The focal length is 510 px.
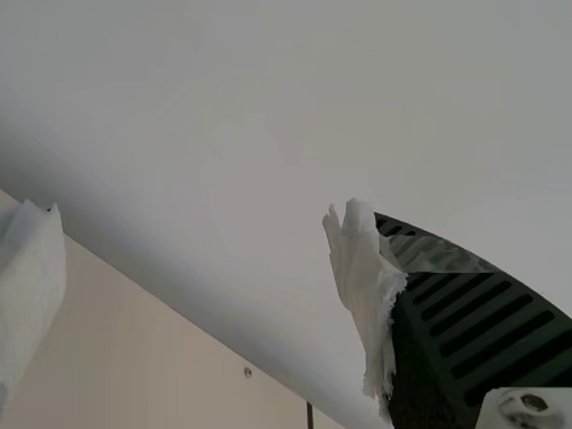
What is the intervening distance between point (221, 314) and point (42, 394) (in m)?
0.301

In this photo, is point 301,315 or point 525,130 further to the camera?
point 301,315

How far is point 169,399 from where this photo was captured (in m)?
0.589

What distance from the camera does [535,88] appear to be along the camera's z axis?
1.629ft

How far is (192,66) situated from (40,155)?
0.664 ft

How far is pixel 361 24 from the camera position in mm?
449

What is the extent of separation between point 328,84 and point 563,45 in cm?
20.3

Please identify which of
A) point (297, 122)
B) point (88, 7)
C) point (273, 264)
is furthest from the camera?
point (273, 264)

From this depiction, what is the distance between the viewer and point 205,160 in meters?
0.542

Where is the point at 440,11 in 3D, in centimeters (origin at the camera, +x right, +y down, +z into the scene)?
(12.8, -17.1, 44.5)

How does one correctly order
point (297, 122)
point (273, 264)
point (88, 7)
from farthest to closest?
point (273, 264)
point (297, 122)
point (88, 7)

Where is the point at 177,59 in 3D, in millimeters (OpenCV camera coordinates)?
(-100, -142, 464)

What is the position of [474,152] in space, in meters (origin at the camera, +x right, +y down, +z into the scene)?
(0.191, -0.063, 0.543)

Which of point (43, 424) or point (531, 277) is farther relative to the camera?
point (531, 277)

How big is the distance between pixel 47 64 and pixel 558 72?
1.538 ft

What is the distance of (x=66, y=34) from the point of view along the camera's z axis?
44.3 cm

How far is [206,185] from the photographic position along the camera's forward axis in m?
0.567

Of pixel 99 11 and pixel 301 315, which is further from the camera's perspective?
pixel 301 315

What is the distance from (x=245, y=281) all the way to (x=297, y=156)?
212 mm

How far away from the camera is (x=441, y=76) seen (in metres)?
0.485

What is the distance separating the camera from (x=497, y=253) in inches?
25.37

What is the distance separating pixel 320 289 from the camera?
691 millimetres

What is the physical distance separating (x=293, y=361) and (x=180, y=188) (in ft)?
1.238
